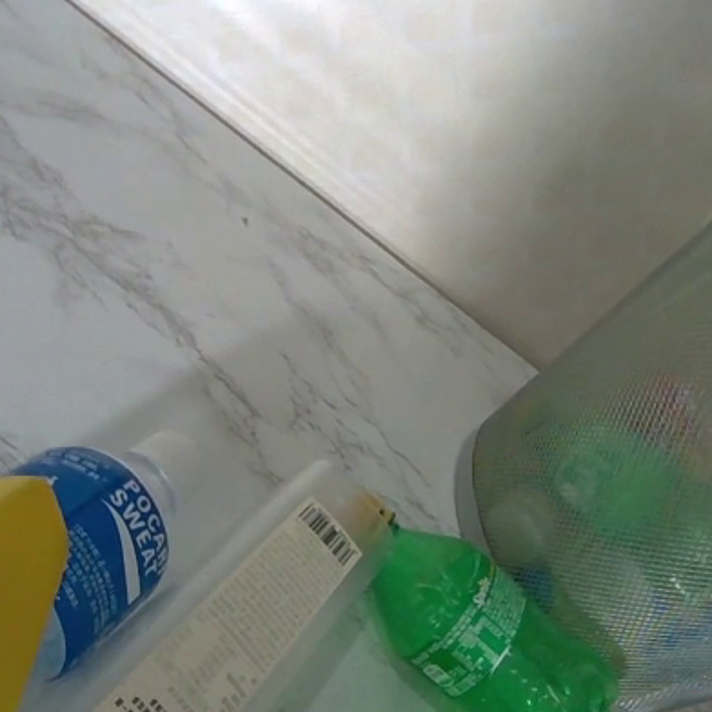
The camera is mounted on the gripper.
Prompt: Which way does the blue label at 117,536 travel if it's shoved outward, away from the photo's middle, right or left?
(A) right
(B) left
Response: B

Prompt: Poking the barcode label at 315,518 so it drifts toward the blue label at 117,536: right or left side, as the camera sees it?
(A) right
(B) left
Response: A

Prompt: To grab the bottle at 456,614 from the side while staying clear of the barcode label at 315,518, approach from its left or right side, camera's view?
(A) left
(B) right
Response: B

